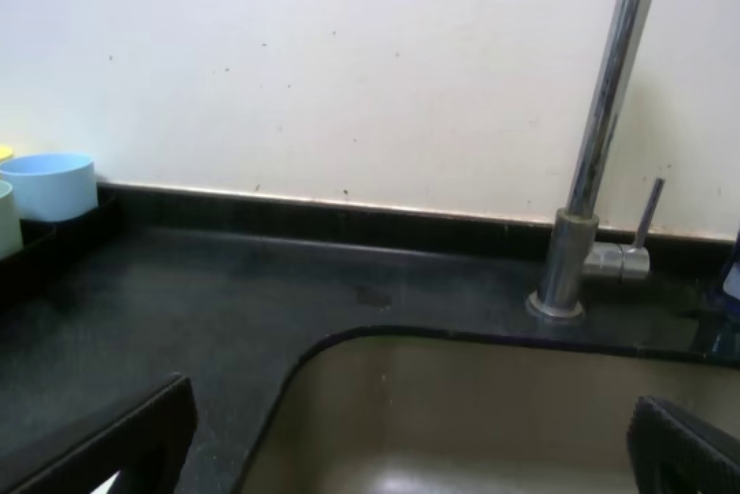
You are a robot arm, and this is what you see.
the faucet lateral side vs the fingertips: right
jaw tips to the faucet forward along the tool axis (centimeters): 27.4
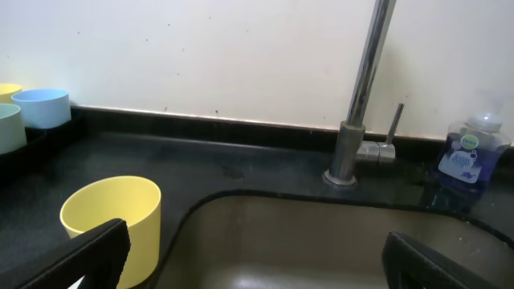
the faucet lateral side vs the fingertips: right
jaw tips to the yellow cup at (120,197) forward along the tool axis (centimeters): 13.4
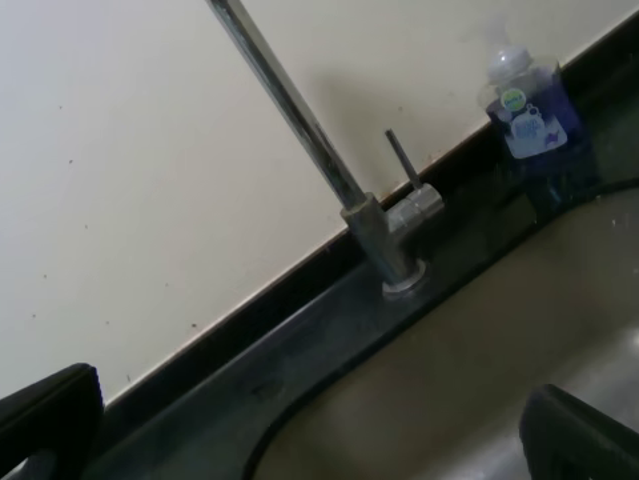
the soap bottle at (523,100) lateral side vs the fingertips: right
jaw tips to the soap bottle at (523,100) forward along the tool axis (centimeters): 37.7
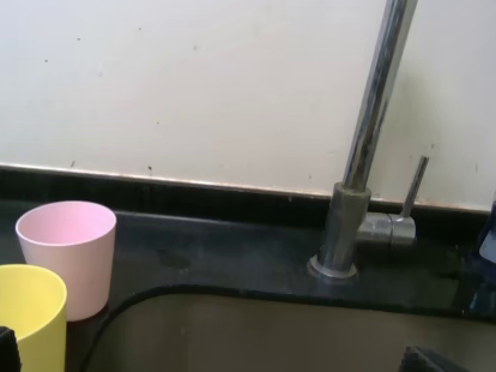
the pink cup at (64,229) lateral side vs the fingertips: left
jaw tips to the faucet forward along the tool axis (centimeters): 27.4
